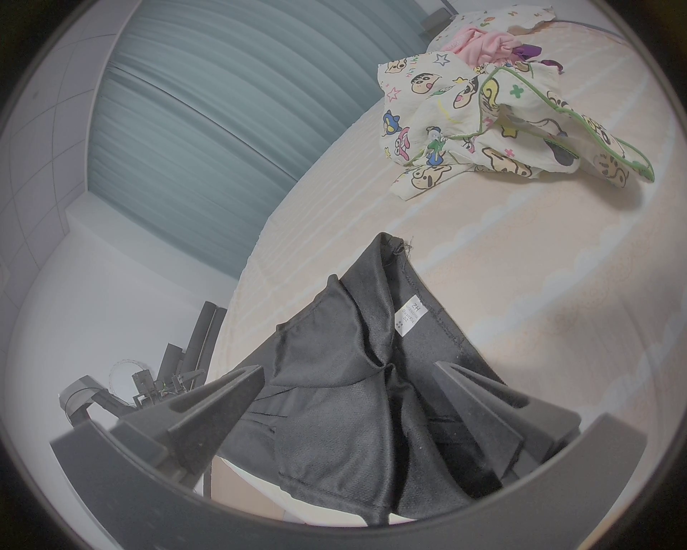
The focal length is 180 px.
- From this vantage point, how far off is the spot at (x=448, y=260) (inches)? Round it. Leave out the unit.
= 6
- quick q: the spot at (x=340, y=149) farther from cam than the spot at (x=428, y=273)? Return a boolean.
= True
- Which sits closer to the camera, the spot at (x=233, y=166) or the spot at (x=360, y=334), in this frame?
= spot at (x=360, y=334)
